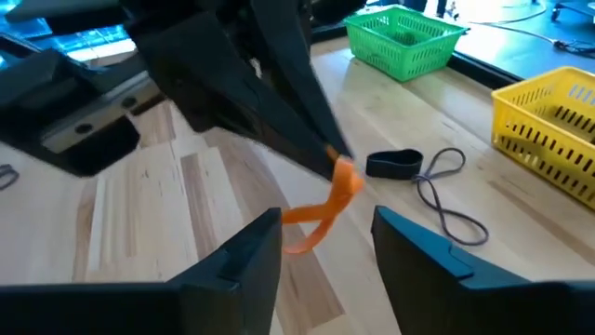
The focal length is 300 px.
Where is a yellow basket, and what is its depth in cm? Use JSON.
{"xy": [544, 106], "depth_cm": 32.9}
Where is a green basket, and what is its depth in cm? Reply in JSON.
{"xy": [402, 46], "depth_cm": 39.5}
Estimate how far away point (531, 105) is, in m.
0.32
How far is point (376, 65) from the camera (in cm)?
46.2
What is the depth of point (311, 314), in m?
0.21
